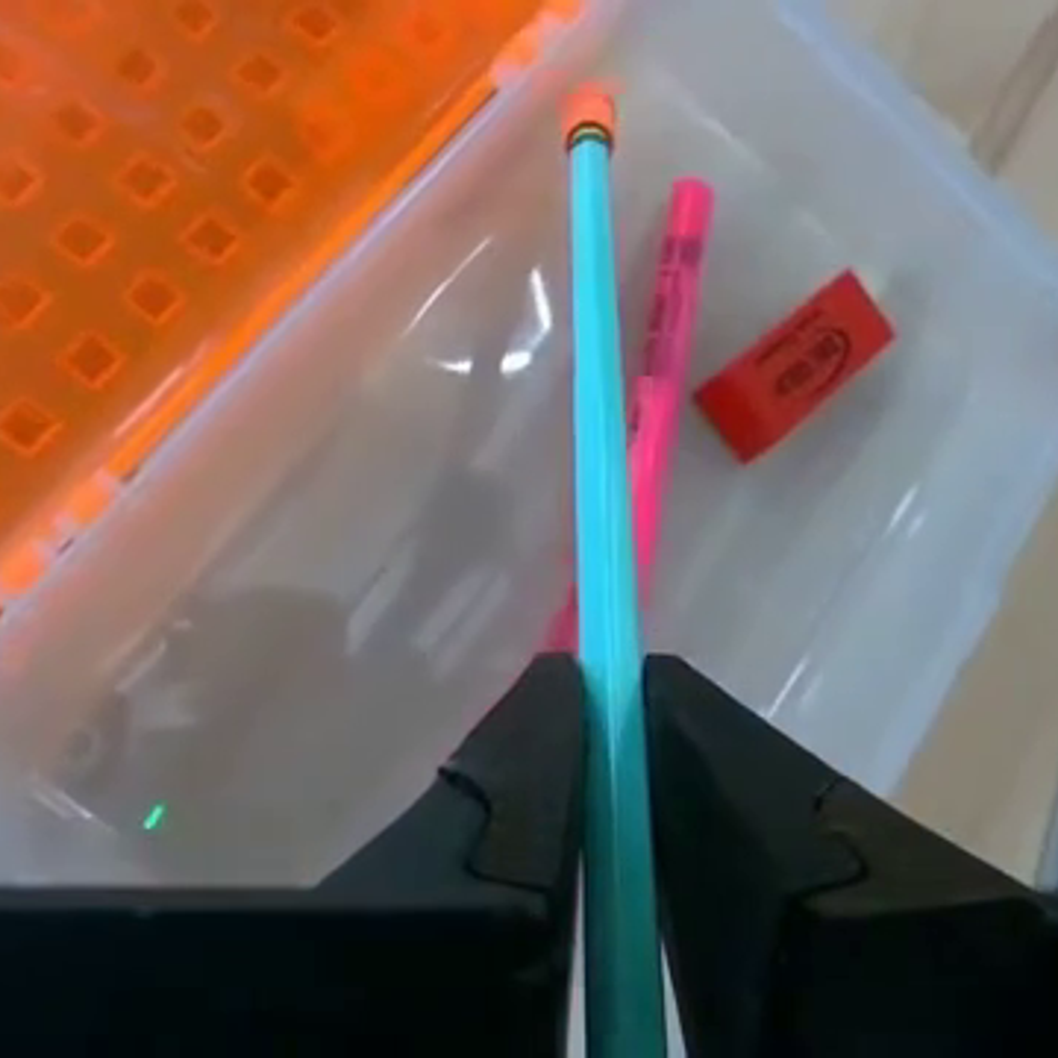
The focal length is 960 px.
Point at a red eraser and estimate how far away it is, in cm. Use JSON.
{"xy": [830, 339], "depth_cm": 21.6}
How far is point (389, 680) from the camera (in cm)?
19.6
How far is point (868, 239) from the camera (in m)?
0.228
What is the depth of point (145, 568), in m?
0.184
